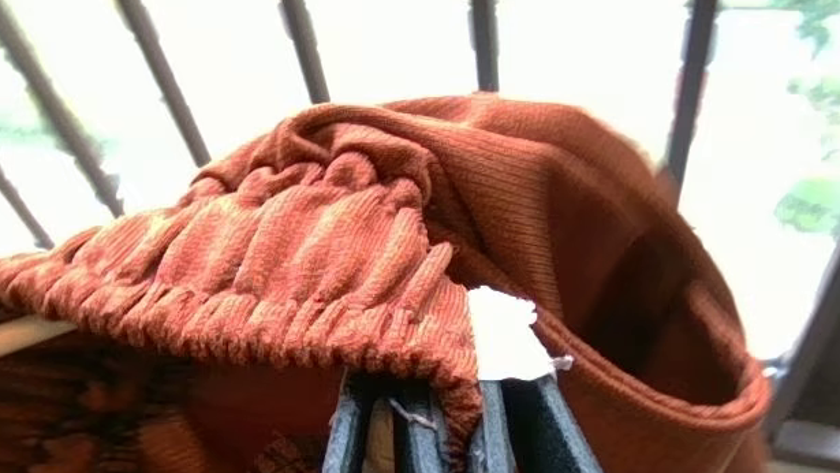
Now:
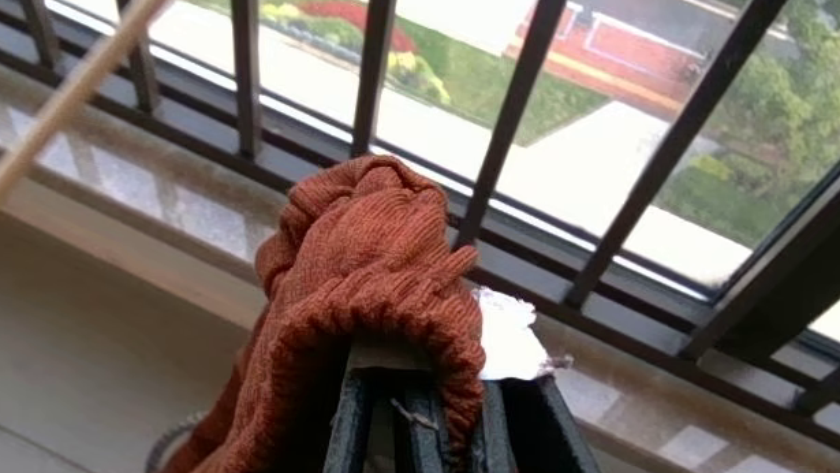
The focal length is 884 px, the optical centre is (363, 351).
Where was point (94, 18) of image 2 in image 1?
hidden
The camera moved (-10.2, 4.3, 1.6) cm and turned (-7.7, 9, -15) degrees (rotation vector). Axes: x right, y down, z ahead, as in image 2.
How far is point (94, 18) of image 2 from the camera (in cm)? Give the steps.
Same point in image 1: hidden, so can't triangulate
Estimated depth ≈ 105.2 cm
